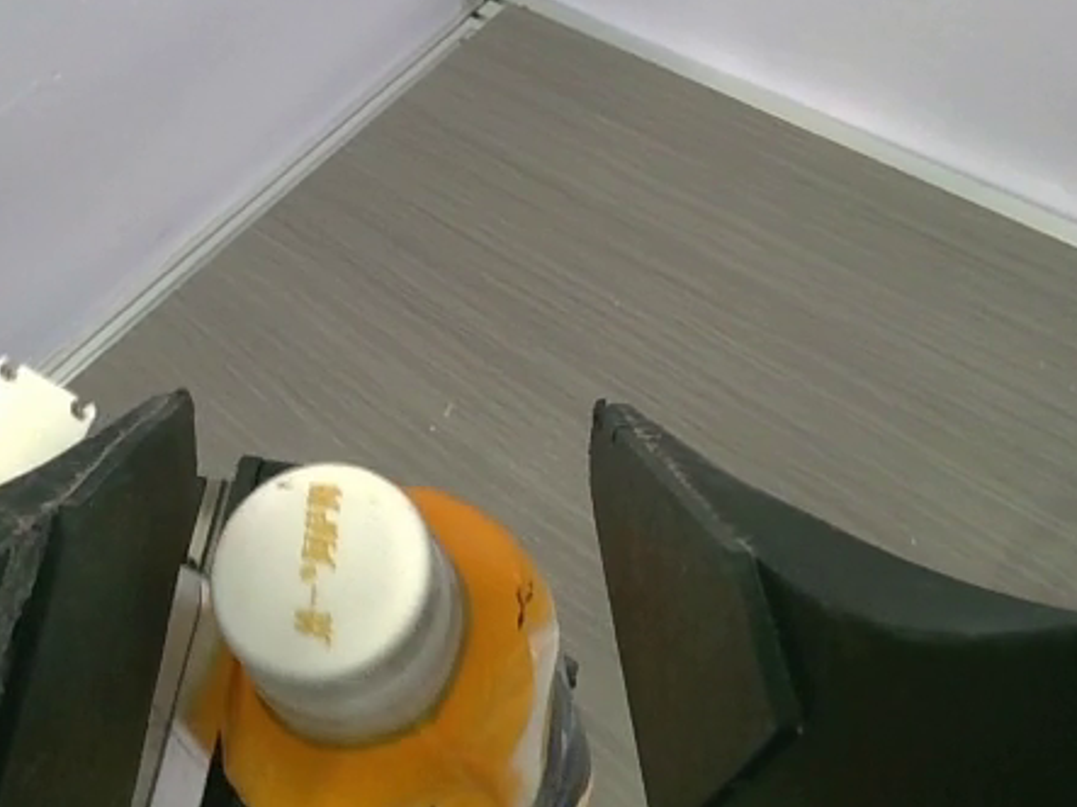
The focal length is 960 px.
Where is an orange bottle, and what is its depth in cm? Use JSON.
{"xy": [404, 730], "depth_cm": 12.4}
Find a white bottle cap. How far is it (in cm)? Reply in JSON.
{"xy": [334, 579], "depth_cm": 10.8}
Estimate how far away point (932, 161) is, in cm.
71.8
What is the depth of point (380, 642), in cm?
10.4
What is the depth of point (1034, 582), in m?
0.532
